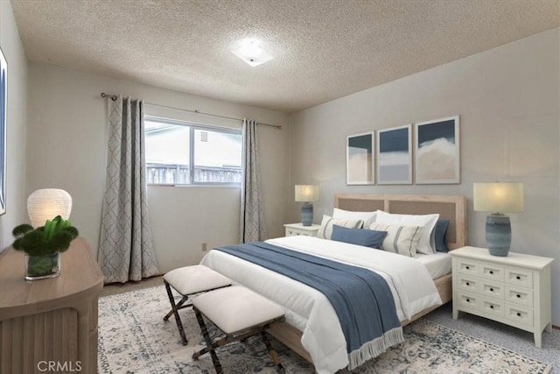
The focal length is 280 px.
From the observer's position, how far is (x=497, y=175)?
2.78 meters

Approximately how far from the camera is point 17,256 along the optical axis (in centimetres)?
156

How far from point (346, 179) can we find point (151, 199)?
9.23 ft

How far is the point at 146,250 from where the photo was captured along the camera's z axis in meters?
3.71

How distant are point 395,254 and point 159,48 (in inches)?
120

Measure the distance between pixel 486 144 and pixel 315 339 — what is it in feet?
8.49

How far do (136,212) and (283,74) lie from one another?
2.53m

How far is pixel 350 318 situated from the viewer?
1797mm

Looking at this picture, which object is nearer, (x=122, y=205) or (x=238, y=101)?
(x=122, y=205)

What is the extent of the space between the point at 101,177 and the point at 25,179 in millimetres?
711

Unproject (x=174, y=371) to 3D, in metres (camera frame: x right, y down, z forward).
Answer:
(-0.70, 1.23, 1.88)

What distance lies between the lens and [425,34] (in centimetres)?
255

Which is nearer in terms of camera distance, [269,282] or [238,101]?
[269,282]

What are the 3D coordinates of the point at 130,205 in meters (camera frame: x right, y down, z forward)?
(-1.90, 0.23, 3.61)

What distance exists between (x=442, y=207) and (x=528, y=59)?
157 centimetres

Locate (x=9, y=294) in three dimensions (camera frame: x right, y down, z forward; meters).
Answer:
(-0.95, 0.38, 0.99)

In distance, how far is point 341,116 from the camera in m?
4.36

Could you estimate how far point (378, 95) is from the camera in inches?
151

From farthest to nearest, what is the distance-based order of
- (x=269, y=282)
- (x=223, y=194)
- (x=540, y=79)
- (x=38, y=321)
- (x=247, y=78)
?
(x=223, y=194), (x=247, y=78), (x=540, y=79), (x=269, y=282), (x=38, y=321)

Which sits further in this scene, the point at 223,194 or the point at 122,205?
the point at 223,194

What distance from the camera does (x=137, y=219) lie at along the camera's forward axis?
362 cm

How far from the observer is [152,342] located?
2236 mm

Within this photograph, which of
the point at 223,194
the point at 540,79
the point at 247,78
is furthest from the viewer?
the point at 223,194
